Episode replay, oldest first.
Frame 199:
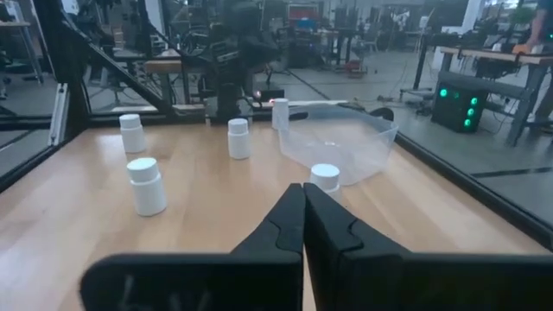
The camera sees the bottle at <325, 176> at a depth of 338 mm.
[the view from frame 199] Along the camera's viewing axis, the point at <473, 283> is 34 mm out.
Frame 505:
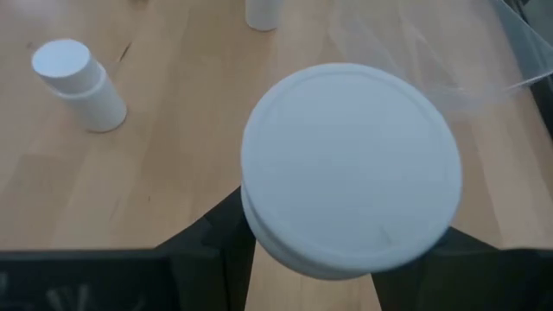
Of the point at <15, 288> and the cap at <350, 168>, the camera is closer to the point at <15, 288>.
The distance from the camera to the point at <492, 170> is 284 mm.
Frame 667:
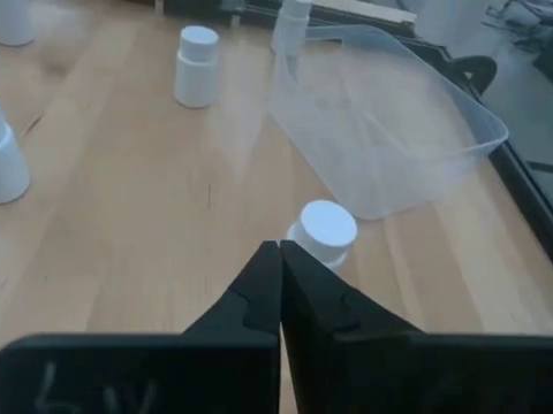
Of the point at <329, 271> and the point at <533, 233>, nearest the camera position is the point at <329, 271>.
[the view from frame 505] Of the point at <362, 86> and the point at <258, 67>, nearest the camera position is the point at <362, 86>.
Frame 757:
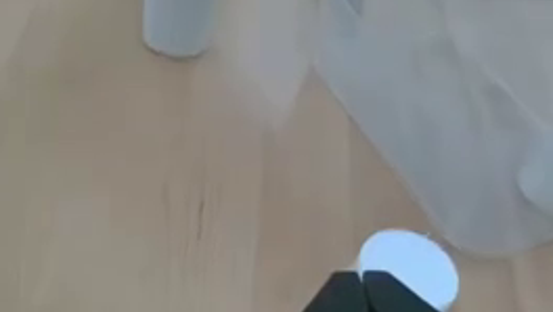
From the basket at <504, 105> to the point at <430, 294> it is 220 mm.
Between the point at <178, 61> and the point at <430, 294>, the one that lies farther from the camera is the point at <178, 61>.
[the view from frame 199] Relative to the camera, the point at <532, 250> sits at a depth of 321 mm.
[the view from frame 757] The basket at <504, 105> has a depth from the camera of 409 mm.
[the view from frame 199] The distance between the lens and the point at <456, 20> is 3469 mm.
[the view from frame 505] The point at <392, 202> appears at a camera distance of 59 mm.
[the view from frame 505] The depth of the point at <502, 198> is 271 mm.
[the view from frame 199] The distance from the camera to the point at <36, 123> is 647 mm.
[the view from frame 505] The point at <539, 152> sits 304 mm from the camera.
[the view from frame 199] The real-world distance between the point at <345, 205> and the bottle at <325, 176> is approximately 85 mm.
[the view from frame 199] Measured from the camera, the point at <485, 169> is 2302 mm away.
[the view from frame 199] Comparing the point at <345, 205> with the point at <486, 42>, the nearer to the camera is the point at <345, 205>.
